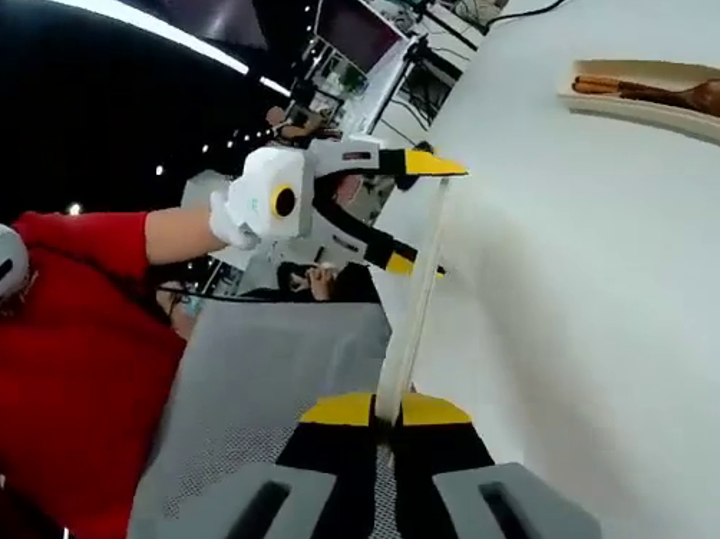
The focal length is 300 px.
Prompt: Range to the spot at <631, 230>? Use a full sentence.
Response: Judging by eye, the spot at <631, 230> is 14cm from the camera.

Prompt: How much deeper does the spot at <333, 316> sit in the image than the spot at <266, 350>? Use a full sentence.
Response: Along the optical axis, the spot at <333, 316> is offset behind the spot at <266, 350> by 9cm.

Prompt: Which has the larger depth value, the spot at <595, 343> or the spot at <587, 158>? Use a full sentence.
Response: Checking the spot at <595, 343> against the spot at <587, 158>, the farther from the camera turns out to be the spot at <587, 158>.

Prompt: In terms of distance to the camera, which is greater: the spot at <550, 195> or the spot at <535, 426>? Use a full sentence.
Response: Of the pair the spot at <550, 195> and the spot at <535, 426>, the one farther out is the spot at <550, 195>.

